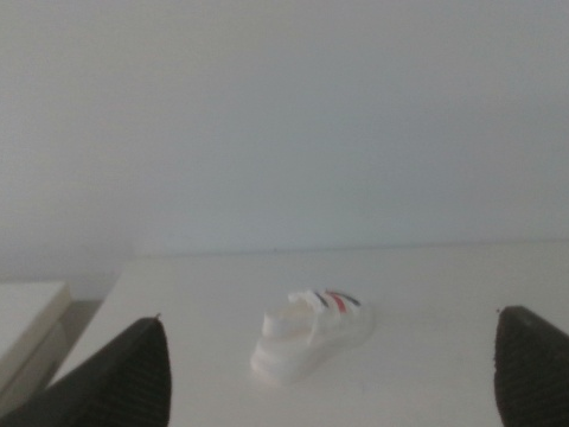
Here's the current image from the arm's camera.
distance the shoe at (312,332) and the point at (185,318)
In centimetres, please.

13.1

Which of the shoe at (312,332) or the point at (57,62) is the shorter distance from the camera?

shoe at (312,332)

camera to the point at (33,185) distance pls
In centimetres, please.

64.5

Let me know the depth of the point at (185,318). In centimetres, please.

53.5

Which sits further from the lens, the point at (336,336) or the point at (185,103)?

point at (185,103)

how far away is the point at (97,272) from the camera in this shot
In centimetres, please.

68.7

Work out how far the point at (185,103) is from the point at (34,204). In centimetres, please.

22.1

